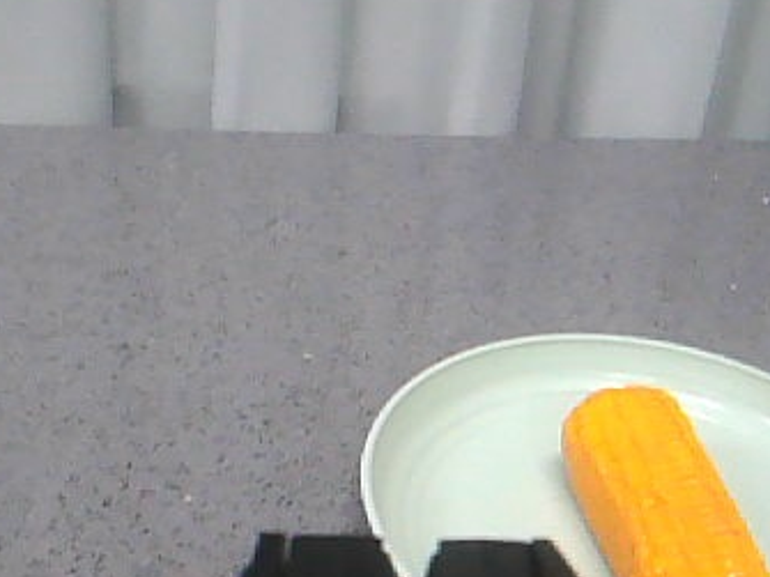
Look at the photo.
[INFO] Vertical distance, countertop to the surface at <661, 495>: 1.5 inches
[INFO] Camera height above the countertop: 10.1 inches
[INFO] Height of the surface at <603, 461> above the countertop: 1.3 inches
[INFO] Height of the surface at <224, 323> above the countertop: 0.0 inches
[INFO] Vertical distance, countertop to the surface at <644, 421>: 1.7 inches
